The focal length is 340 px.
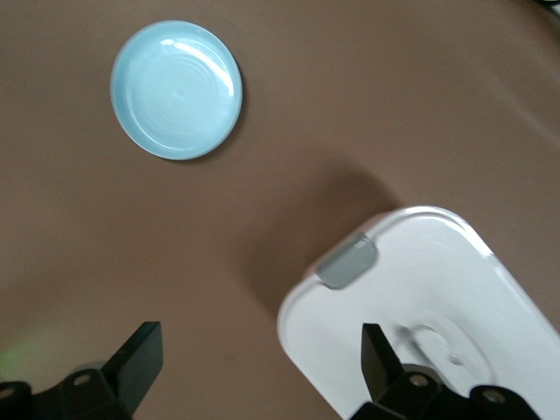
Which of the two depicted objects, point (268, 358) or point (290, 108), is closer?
point (290, 108)

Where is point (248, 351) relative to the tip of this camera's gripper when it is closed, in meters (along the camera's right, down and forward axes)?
(-0.044, 0.158, 0.377)

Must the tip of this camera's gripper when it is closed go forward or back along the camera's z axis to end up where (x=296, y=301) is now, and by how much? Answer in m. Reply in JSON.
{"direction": "forward", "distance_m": 0.195}

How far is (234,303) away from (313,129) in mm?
290

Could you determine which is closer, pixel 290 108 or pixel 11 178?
pixel 290 108

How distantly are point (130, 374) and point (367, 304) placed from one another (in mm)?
274

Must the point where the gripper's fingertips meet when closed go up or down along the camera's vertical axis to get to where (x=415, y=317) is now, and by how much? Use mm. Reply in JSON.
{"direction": "down", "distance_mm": 46}

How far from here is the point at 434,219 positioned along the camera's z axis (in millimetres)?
337

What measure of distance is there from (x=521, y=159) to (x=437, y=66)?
17.5 cm

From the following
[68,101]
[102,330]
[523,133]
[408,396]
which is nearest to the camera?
[408,396]

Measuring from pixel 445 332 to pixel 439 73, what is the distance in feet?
1.109

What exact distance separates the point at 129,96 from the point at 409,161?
0.413 meters

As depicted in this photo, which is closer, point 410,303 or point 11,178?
point 410,303

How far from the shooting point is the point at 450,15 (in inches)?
17.66

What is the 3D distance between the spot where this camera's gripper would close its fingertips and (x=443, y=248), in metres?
0.247

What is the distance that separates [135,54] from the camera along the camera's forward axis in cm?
47.3

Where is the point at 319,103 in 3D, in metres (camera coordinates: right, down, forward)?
(0.052, -0.155, 0.477)

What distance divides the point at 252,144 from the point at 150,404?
46.4 cm

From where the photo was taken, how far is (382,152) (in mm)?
481

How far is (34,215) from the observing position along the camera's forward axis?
0.531m

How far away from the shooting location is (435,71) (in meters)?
0.461

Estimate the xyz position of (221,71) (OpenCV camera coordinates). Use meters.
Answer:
(-0.085, -0.198, 0.469)

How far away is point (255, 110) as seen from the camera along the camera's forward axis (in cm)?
48.4

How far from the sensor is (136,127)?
48.9 cm

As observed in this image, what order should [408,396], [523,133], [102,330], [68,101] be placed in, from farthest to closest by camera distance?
1. [102,330]
2. [68,101]
3. [523,133]
4. [408,396]

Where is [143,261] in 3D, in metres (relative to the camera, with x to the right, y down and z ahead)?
(-0.219, 0.074, 0.530)

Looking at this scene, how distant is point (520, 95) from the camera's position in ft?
1.500
